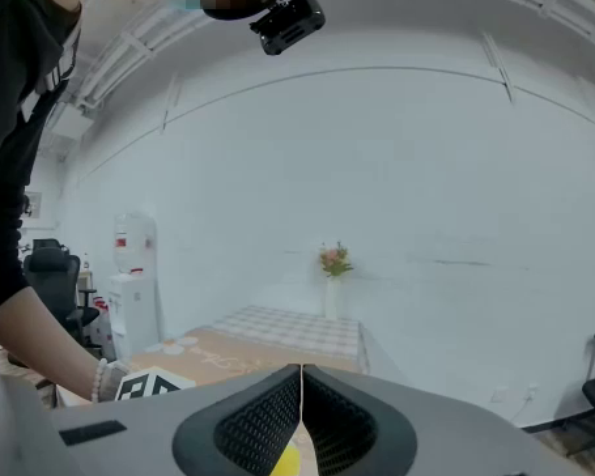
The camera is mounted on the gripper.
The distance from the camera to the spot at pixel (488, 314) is 63.7 cm.
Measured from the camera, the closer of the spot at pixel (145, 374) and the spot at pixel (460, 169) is the spot at pixel (145, 374).
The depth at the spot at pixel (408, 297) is 77.8 cm.
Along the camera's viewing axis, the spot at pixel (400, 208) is 82.4 cm out.
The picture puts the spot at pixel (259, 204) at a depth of 105.0 cm.
